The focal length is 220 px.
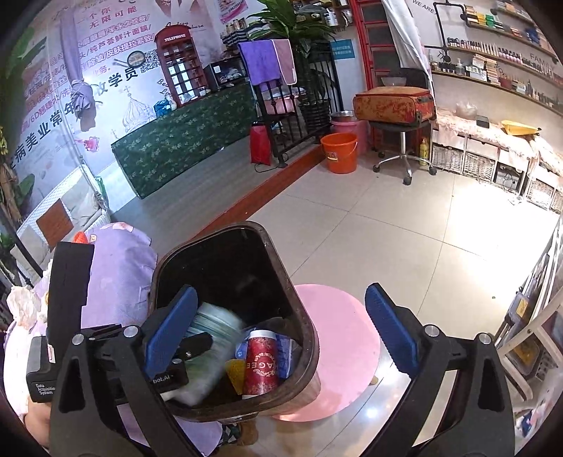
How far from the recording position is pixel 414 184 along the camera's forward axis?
49.86 inches

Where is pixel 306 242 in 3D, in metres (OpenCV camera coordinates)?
(0.115, 0.075, 1.137)

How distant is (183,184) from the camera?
193.3 centimetres

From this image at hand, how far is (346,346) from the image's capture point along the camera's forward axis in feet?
1.362

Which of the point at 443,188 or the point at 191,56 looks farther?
the point at 191,56

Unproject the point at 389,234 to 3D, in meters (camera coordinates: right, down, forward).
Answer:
(0.533, 0.035, 1.009)

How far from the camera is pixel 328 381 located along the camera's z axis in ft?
1.179

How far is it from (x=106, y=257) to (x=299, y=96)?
175.5 centimetres

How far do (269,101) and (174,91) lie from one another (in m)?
1.752

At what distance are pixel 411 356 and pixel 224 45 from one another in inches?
135.20

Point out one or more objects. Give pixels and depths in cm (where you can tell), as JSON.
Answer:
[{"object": "crumpled white wrapper", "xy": [21, 306]}, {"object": "red paper cup", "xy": [262, 362], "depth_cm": 36.3}, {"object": "pink round mat", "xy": [345, 348], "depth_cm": 41.3}, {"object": "blue wrapper", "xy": [285, 352], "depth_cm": 39.1}]

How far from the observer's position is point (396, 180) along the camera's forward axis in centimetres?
134.5

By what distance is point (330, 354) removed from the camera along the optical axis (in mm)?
410

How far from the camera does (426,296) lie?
27.86 inches

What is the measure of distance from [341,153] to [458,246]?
39.63 inches

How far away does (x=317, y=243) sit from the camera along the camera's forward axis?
1.104 meters

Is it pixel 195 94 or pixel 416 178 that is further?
pixel 195 94

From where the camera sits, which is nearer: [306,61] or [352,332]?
[352,332]
